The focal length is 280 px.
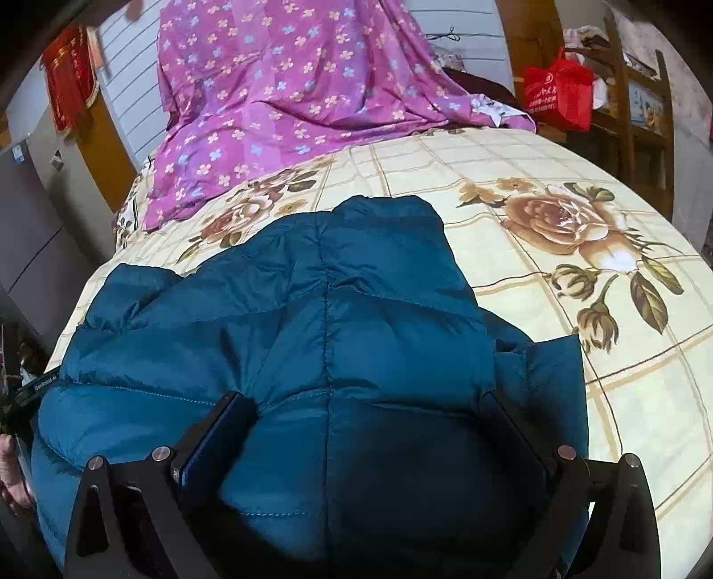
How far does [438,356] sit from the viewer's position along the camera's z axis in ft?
0.403

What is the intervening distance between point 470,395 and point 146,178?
1.250 meters

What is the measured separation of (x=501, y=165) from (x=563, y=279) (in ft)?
0.909

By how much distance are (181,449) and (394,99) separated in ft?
3.281

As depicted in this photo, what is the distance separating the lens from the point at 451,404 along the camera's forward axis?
4.41 inches

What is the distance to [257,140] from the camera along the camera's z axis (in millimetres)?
679

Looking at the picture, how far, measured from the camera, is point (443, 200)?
0.974 ft

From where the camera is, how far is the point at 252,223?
0.402 meters

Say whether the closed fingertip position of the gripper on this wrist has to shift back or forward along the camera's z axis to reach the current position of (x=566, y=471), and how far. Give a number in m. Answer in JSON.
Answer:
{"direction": "back", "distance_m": 0.079}

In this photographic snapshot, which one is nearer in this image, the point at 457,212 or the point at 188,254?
the point at 457,212

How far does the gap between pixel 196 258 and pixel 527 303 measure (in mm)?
446

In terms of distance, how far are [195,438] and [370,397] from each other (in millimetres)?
73

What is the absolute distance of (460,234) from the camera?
0.244 meters

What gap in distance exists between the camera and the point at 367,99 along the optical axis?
0.698 m

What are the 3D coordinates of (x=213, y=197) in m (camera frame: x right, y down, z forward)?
(-0.412, -0.337, 0.649)

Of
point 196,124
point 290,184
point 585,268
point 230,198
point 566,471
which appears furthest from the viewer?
point 196,124

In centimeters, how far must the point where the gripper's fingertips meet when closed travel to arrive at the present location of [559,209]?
29.9

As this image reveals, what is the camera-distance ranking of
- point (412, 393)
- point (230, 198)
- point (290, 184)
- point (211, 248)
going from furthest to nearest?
point (230, 198) → point (290, 184) → point (211, 248) → point (412, 393)

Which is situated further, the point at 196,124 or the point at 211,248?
the point at 196,124

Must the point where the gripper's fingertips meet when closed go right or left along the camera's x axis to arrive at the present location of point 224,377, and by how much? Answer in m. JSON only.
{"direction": "left", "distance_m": 0.076}

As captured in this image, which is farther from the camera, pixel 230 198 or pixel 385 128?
pixel 385 128

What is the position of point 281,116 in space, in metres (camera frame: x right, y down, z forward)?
(-0.257, -0.669, 0.714)

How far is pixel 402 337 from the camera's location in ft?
0.421

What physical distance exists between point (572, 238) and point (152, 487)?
1.084 ft

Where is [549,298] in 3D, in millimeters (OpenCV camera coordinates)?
(140, -13, 167)

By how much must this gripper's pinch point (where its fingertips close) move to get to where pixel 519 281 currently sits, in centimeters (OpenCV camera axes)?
(12.3, -6.4, 5.6)

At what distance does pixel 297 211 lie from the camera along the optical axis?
0.379m
